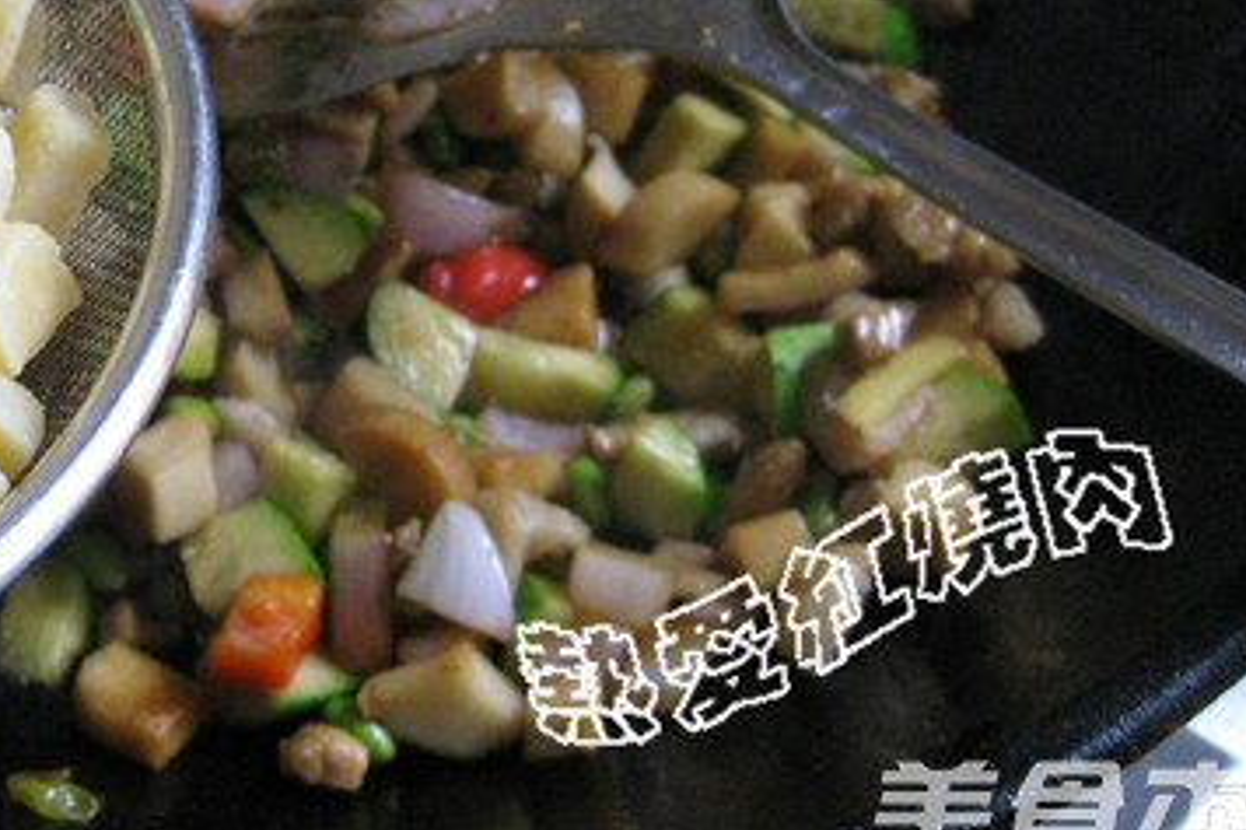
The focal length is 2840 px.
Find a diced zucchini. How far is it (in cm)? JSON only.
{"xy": [540, 376], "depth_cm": 44.8}
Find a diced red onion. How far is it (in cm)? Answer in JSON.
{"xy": [442, 211], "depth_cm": 46.3}
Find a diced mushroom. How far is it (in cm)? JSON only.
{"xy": [446, 705], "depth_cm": 40.2}
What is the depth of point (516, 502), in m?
0.42
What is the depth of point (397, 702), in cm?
40.6
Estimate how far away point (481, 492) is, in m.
0.43
